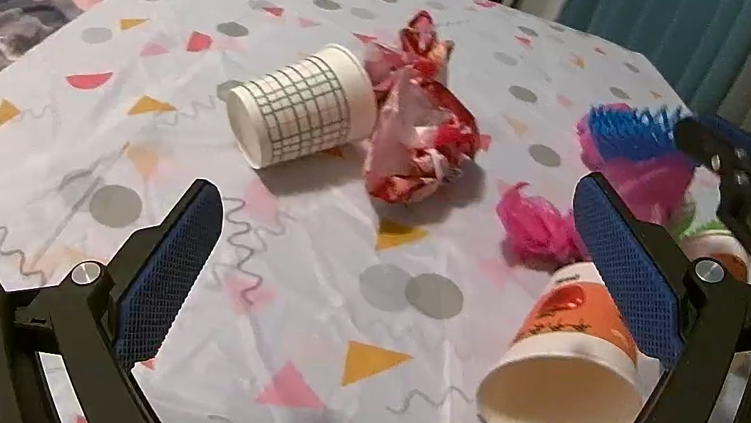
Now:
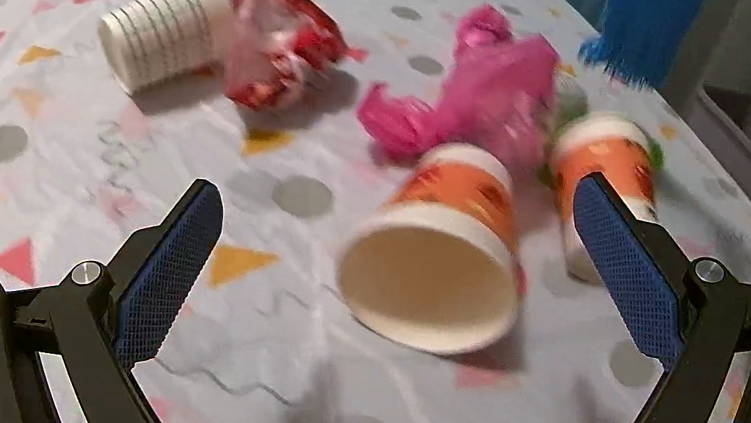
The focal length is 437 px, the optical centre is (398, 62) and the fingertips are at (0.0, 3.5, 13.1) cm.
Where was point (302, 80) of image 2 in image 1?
[440, 176]
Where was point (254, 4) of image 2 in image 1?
[399, 95]
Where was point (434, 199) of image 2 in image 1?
[583, 325]
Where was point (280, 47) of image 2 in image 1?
[422, 142]
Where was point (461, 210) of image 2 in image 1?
[606, 339]
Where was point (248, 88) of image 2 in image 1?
[386, 182]
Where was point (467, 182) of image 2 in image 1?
[608, 307]
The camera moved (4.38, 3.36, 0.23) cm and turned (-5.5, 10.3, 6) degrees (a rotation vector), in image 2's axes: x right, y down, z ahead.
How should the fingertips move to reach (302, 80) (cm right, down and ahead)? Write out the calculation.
Match in image 1: (440, 176)
Lens distortion: small
Without the rotation = (440, 176) rotated by (5.5, -10.3, -6) degrees = (371, 131)
Shift in x = 371 − 302 = 69 px
Pixels from centre = 371 − 398 = -27 px
Depth = (focal length × move right − pixels from centre × move ahead) ÷ shift = (437 × 4.38 − (-27) × 0.23) ÷ 69 = (1914.06 − (-6.21)) ÷ 69 = 1920.27 ÷ 69 = 27.8 cm
Right of the camera = (x − centre x) × depth ÷ focal length = (302 − 398) × 27.8 ÷ 437 = -6.1 cm
Down from the camera = (y − centre y) × depth ÷ focal length = (80 − 62) × 27.8 ÷ 437 = 1.1 cm
Offset = (right, down, depth) − fingertips = (-6.1, 1.1, 27.8) − (0.0, 3.5, 13.1) = (-6.1, -2.4, 14.7) cm
Would closing now pinch that exact spot? no
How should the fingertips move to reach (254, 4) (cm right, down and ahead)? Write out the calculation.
Match in image 1: (399, 95)
Lens distortion: too large to triangulate
Depth ≈ 26.5 cm
Right of the camera ≈ -9.1 cm
Down from the camera ≈ -3.6 cm
Offset = (right, down, depth) − fingertips = (-9.1, -3.6, 26.5) − (0.0, 3.5, 13.1) = (-9.1, -7.1, 13.4) cm
Would closing now pinch that exact spot? no
